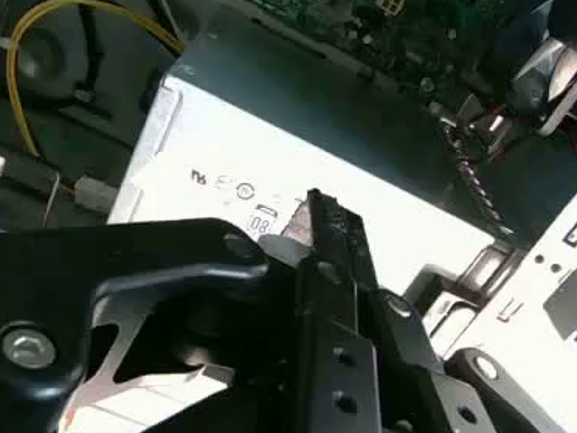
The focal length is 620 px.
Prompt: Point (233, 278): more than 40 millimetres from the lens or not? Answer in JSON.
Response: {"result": true}

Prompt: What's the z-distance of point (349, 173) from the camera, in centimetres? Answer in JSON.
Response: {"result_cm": 21.6}

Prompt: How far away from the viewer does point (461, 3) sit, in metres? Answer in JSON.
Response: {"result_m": 0.322}

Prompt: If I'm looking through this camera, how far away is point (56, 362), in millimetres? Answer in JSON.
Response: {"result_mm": 69}

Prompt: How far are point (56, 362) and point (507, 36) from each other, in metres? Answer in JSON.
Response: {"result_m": 0.255}

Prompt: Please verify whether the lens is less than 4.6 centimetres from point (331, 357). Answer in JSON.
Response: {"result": false}

